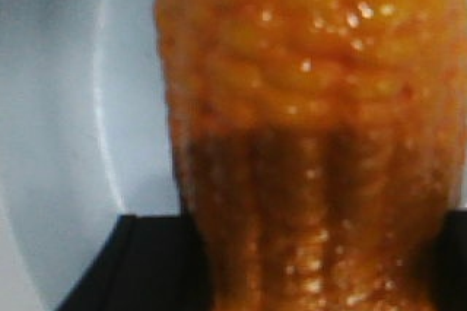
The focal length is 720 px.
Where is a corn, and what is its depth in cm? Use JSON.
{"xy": [313, 13], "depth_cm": 9.0}
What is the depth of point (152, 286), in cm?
9.2
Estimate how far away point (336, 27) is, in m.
0.09
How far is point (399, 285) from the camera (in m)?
0.11
